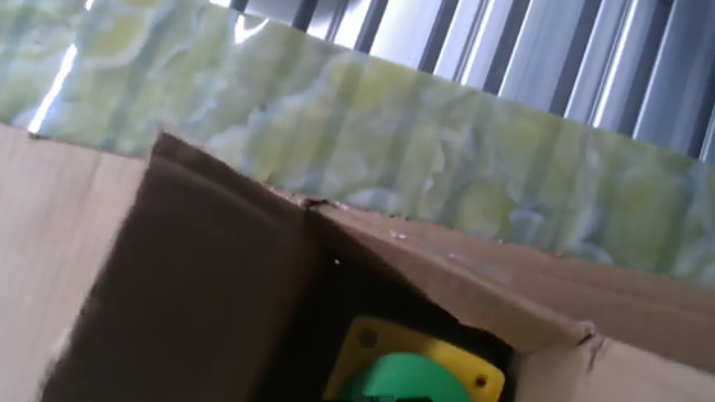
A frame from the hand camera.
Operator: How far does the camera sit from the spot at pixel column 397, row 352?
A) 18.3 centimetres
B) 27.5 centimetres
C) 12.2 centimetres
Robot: B
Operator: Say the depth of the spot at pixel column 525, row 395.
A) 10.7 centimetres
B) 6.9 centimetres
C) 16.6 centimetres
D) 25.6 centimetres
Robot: D
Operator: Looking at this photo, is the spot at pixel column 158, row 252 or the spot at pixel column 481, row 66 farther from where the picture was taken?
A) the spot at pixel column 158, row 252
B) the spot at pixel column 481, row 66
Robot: B
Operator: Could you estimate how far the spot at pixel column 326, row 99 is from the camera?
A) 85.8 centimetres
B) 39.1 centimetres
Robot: B
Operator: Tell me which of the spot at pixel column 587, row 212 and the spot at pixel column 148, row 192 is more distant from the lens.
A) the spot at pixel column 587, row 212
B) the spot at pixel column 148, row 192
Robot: A
